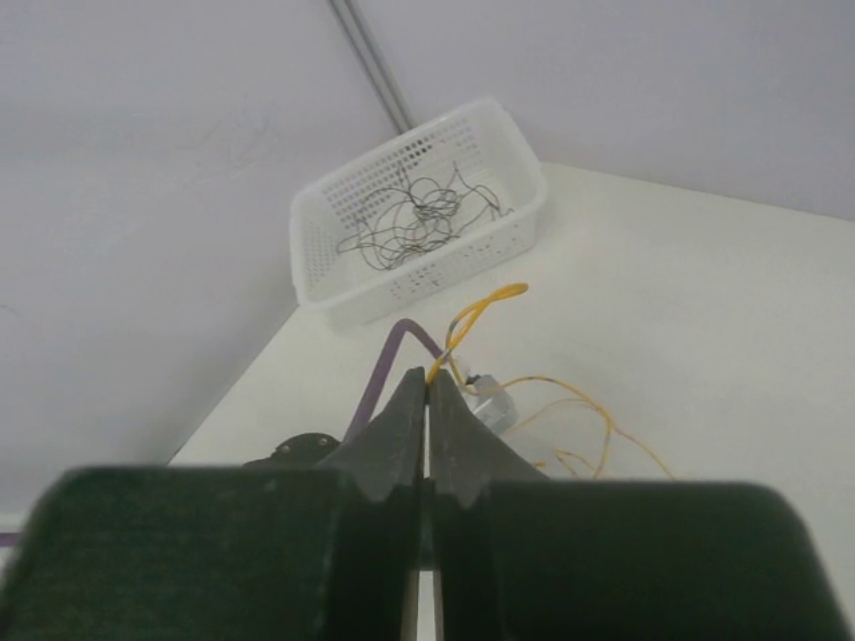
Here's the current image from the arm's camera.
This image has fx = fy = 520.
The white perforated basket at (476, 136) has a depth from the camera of 79 cm.
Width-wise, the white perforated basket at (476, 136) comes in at 35 cm.
